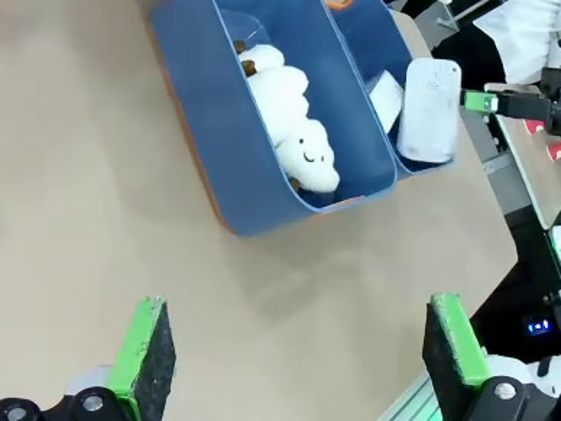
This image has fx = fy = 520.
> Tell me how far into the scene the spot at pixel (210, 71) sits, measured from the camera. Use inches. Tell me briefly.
About 17.5 in from the camera.
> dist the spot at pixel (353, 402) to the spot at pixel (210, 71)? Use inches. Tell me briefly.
I get 14.1 in.
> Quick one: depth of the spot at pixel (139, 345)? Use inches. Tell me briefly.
Depth: 4.8 in.
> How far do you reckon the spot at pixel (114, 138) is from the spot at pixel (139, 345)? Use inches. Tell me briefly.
Close to 13.1 in.
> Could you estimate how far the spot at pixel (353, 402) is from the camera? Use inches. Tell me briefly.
Estimated at 20.5 in.
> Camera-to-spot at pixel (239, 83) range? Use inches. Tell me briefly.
About 16.7 in.
